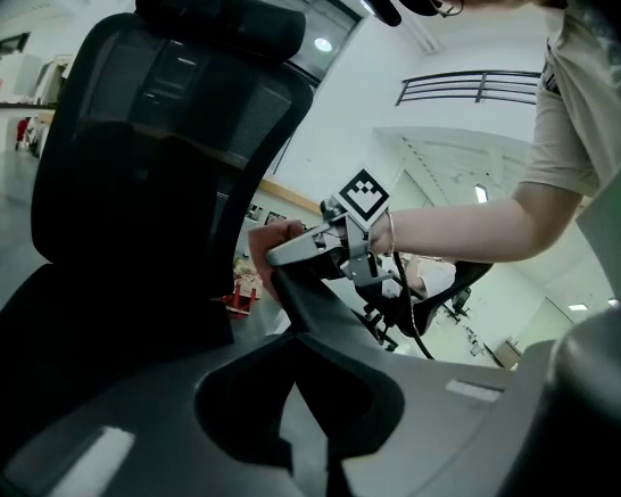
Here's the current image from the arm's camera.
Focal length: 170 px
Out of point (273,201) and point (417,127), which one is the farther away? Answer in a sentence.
Point (417,127) is more distant.
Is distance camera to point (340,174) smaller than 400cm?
Yes
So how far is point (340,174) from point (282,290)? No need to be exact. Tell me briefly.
About 292cm.
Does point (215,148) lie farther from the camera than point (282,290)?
Yes
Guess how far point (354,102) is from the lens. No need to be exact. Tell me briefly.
224cm, roughly.
